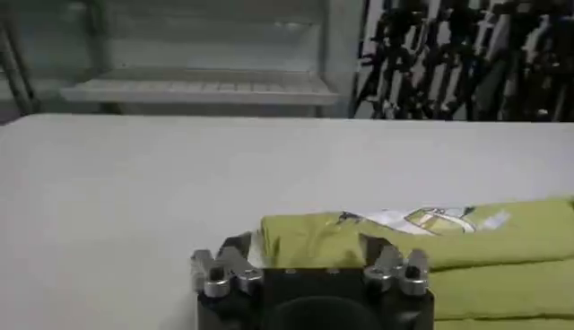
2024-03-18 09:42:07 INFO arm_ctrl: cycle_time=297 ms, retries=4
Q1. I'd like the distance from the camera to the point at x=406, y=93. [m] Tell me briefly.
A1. Close to 1.079 m.

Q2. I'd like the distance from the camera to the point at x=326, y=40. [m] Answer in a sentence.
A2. It's roughly 1.242 m from the lens.

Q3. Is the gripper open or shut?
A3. Open

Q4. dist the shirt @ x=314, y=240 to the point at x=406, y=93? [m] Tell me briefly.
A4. Estimated: 0.966 m.

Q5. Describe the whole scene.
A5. A black and grey gripper points over a pale tabletop, with a yellow-green piece of cloth with a printed design lying at the right. Behind the table are a light-coloured shelf on the left and a cluster of dark equipment on the right.

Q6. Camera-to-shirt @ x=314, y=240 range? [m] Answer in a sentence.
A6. It's about 0.273 m away.

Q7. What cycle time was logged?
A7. 297 ms

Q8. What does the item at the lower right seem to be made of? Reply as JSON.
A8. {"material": "fabric"}

